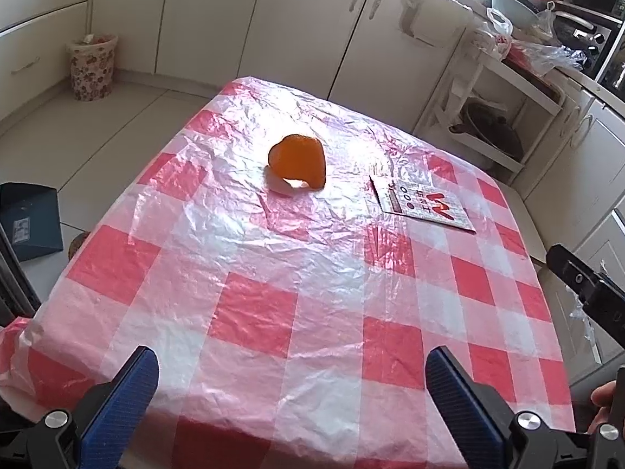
Q: To drag the patterned waste basket @ (92, 66) across to the red-and-white checked plastic cloth @ (292, 294), does it go up or down in the image?
A: Down.
Q: To end up at the patterned waste basket @ (92, 66), does the flat printed wrapper have to move farther from the camera or closer to it?
A: Farther.
Q: In the image, to move the flat printed wrapper to the patterned waste basket @ (92, 66), is the direction down or up?
A: Up.
Q: In the frame, which way do you look from the orange peel to find the patterned waste basket @ (92, 66): down or up?
A: Up.
